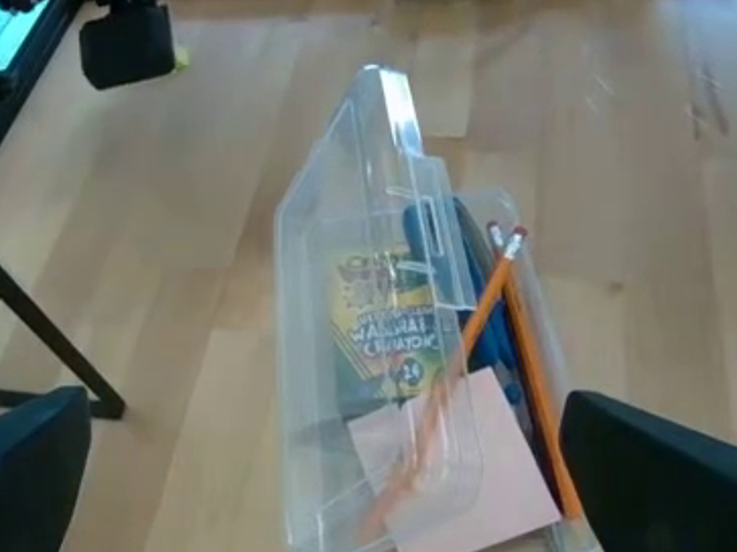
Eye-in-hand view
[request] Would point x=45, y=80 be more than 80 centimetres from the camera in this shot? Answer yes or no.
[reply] no
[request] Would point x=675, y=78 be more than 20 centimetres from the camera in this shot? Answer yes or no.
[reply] yes
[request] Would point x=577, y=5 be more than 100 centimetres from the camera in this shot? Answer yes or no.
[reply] no
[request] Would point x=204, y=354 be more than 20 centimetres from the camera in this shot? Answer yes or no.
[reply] yes
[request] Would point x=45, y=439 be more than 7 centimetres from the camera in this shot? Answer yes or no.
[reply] yes
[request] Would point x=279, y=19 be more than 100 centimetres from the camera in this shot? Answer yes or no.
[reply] no
